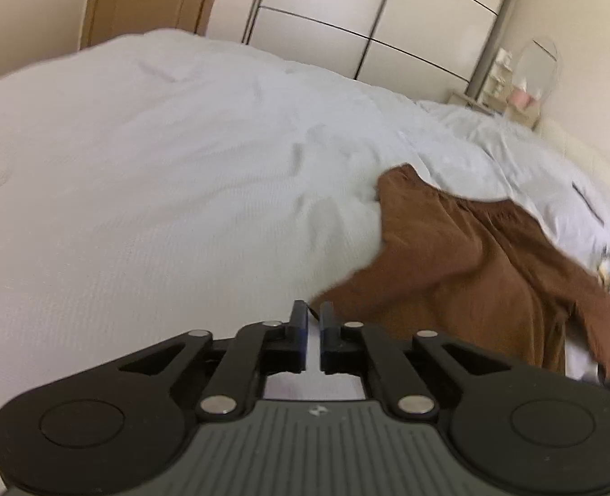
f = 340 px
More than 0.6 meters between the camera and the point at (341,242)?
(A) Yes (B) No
(B)

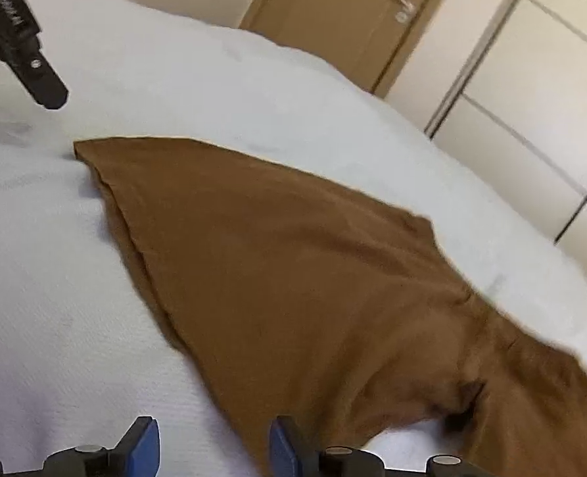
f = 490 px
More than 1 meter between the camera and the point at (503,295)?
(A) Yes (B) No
(B)

